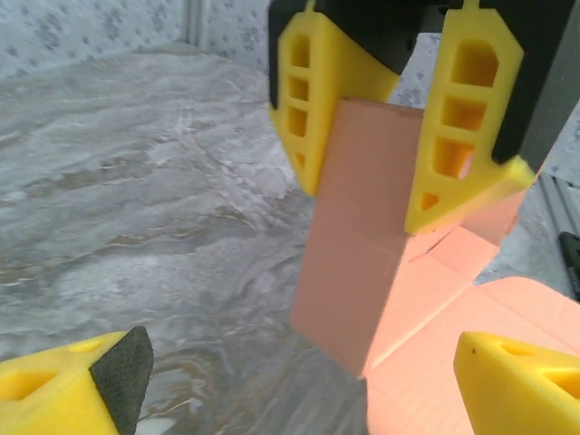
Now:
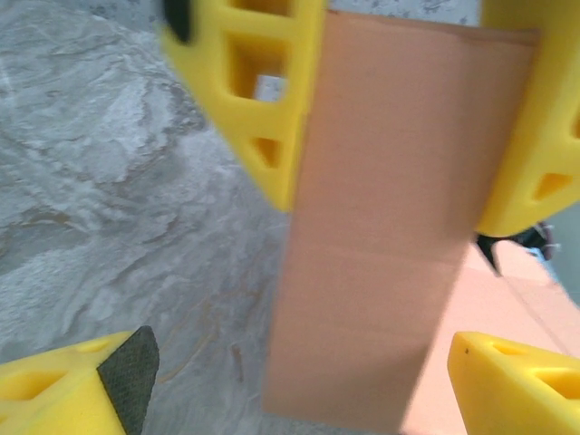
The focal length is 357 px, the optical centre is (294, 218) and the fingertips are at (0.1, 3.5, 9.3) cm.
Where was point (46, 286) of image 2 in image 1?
[228, 260]
